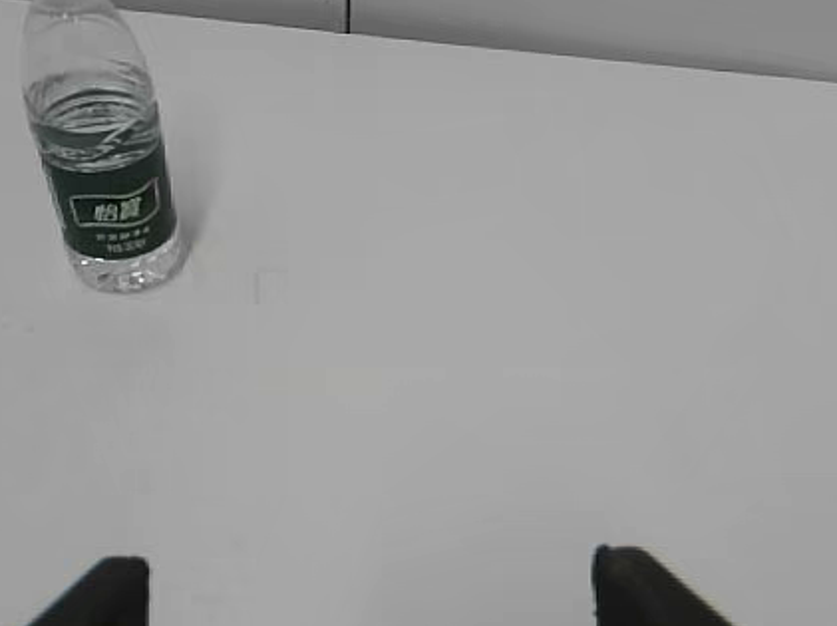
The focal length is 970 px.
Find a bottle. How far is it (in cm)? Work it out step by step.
Position in the image: (88, 84)
Edge pixels: (38, 147), (159, 123)
Span in pixels = √((159 - 38)² + (147 - 123)²) = 123 px
Actual span ≈ 5.4 cm
Distance from the camera = focal length · actual span / span in pixels = 970 · 5.4 / 123 = 42.6 cm
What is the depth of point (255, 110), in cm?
61.0
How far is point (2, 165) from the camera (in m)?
0.563
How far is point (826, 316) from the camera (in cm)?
51.3
